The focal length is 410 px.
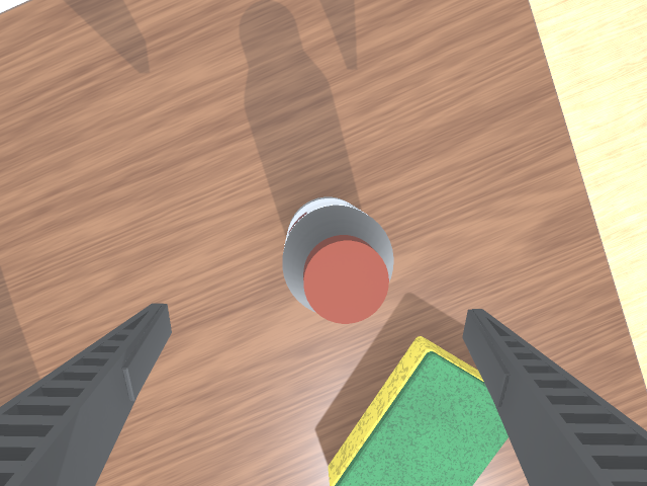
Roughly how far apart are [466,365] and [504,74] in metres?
0.175

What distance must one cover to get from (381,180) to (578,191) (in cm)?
12.1

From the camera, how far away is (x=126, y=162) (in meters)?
0.233

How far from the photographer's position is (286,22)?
0.740 feet

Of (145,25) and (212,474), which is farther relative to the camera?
(212,474)

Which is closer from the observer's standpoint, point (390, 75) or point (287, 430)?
point (390, 75)

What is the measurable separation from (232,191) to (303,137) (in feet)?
0.171

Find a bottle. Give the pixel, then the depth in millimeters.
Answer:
(337, 261), 142 millimeters

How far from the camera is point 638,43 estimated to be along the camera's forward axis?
1153mm

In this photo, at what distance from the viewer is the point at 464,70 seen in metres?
0.235

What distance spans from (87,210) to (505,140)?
0.809ft

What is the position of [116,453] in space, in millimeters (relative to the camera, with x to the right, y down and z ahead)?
(-132, 134, 263)

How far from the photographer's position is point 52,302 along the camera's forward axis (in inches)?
9.62

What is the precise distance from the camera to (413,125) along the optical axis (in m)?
0.239

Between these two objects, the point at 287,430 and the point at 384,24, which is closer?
the point at 384,24

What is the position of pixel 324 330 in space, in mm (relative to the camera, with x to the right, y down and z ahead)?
(0, 54, 257)

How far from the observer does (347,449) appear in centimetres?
25.9

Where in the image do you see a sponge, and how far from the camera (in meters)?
(423, 426), 0.239 meters

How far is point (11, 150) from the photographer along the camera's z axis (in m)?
0.229
